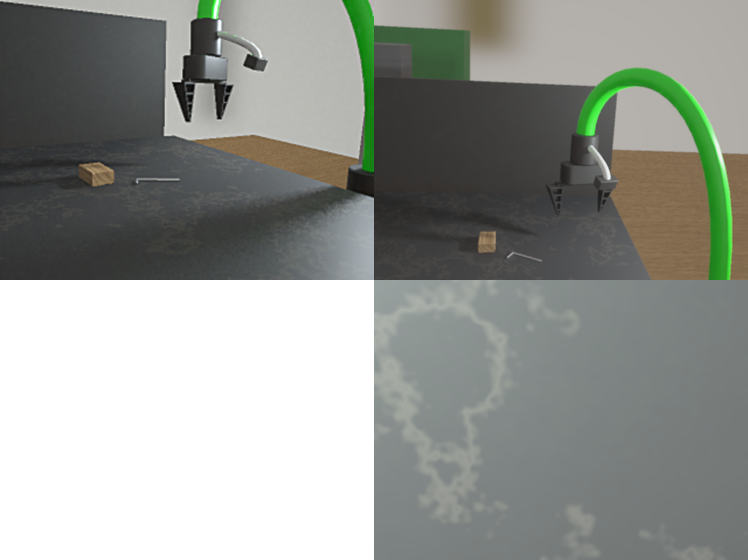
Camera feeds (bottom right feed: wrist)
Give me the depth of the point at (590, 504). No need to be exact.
232 millimetres.

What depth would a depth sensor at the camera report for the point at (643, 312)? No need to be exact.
208 millimetres.

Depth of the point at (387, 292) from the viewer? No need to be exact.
206 millimetres.

